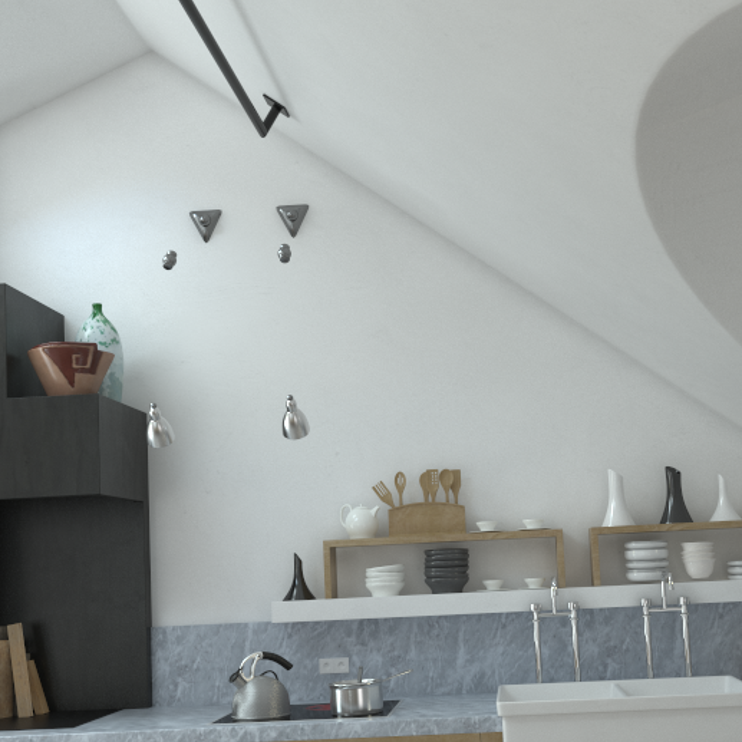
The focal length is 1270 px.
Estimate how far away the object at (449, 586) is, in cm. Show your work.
Opposite edges: (425, 582), (468, 581)
Actual size ≈ 19.8 cm
Size in pixels = √((468 - 425)² + (582 - 581)²) = 43 px
Distance from the camera = focal length · actual size / size in pixels = 1270 · 19.8 / 43 = 584.8 cm
